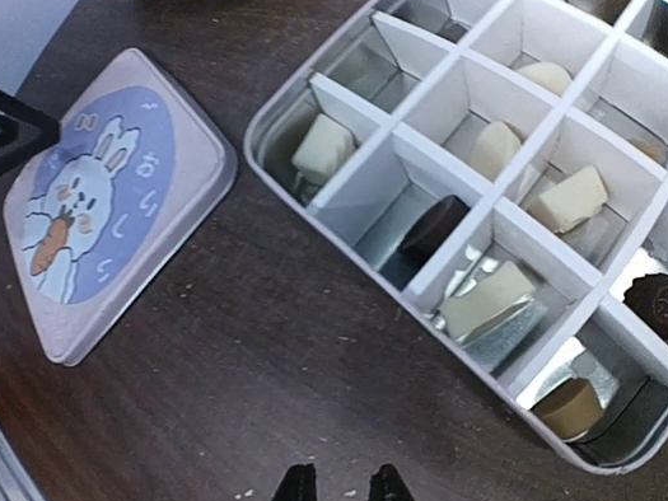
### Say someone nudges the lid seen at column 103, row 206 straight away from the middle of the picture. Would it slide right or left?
Left.

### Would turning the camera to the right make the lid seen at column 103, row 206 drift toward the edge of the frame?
Yes.

